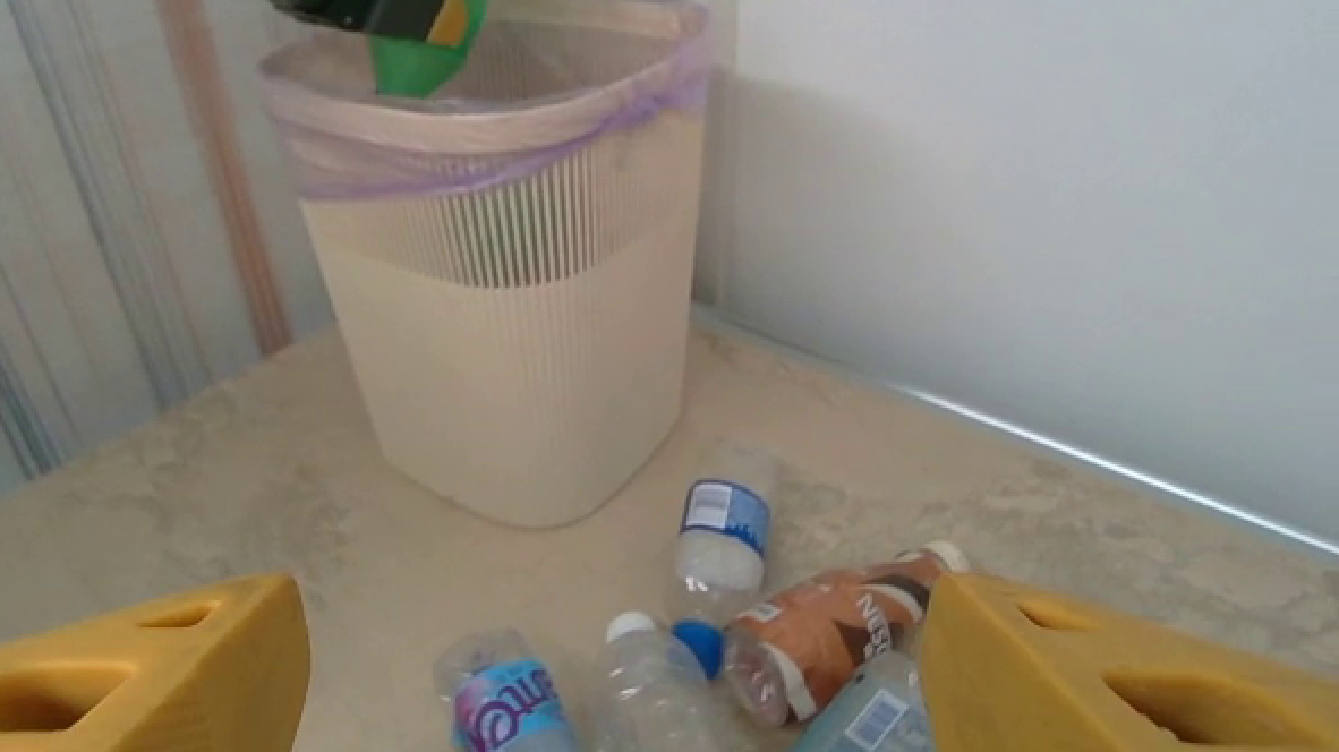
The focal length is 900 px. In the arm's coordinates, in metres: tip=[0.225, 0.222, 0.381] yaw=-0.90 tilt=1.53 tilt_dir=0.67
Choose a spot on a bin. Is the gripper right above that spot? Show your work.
Bin: pixel (569, 118)
Going straight down, the gripper lands: below the image
Offset right in the image ≈ -0.029 m
Offset up in the image ≈ 0.368 m
Image right, in the arm's axes = (cos(yaw), sin(yaw)) = (cos(-0.90), sin(-0.90)) = (0.622, -0.783)
Image up, in the arm's axes = (-sin(yaw), cos(yaw)) = (0.783, 0.622)
Move = offset right × image right + offset up × image up = -0.029 × (0.622, -0.783) + 0.368 × (0.783, 0.622) = (0.270, 0.252) m
New position = tip + move = (0.225, 0.222) + (0.270, 0.252) = (0.495, 0.474) m
Distance to move = √(0.270² + 0.252²) = 0.369 m
Lined up (within 0.02 m)? 0.369 ≥ 0.02, so no
